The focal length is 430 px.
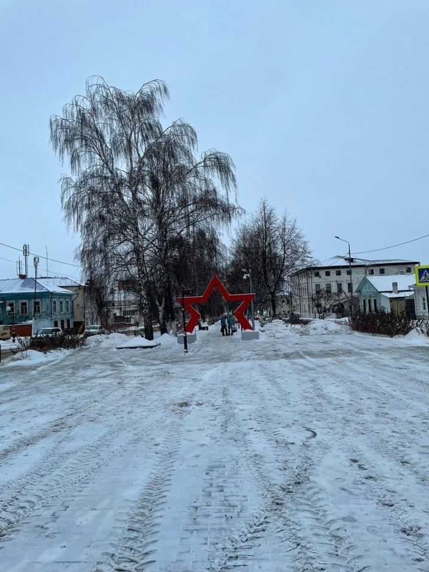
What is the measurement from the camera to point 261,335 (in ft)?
81.5

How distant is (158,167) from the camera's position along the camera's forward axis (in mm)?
22977

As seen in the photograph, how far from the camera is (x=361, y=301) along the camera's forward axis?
5738 centimetres

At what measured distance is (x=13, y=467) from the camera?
432 centimetres

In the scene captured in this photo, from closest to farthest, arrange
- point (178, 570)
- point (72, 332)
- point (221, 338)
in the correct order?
point (178, 570) < point (72, 332) < point (221, 338)

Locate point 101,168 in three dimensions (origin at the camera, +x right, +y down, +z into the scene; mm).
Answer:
(-5935, -6206, 22840)

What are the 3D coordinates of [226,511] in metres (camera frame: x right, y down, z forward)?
(0.09, 1.66, 3.19)

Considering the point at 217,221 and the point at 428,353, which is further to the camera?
the point at 217,221

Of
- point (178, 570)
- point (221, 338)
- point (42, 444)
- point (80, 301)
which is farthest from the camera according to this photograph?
point (80, 301)

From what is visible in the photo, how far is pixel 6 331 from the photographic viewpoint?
42.6 m

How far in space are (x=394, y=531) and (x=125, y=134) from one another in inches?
951

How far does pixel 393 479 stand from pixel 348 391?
12.4 ft

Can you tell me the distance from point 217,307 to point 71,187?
23.4 m

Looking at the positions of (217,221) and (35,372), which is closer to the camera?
(35,372)

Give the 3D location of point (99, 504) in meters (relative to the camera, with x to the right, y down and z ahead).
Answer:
(-0.90, 1.72, 3.40)

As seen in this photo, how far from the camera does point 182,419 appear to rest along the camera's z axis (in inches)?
230

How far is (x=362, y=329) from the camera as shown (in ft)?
73.0

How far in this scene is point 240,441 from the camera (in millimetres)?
4780

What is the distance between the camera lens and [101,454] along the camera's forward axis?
15.0 ft

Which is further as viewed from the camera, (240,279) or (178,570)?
(240,279)

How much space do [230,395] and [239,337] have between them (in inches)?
713

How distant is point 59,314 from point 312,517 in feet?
194

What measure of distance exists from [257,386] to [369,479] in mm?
4505
